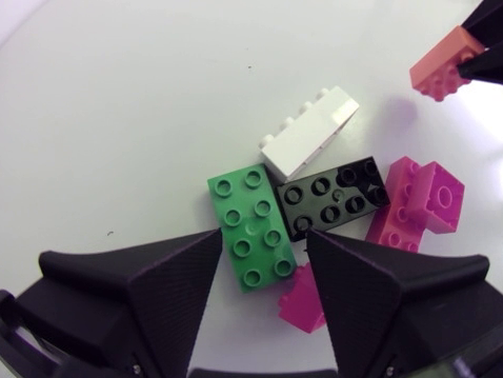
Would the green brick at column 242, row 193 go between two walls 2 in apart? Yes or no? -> Yes.
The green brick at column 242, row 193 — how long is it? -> My estimate is 6.1 cm.
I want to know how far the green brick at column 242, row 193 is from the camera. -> It's about 12.3 cm away.
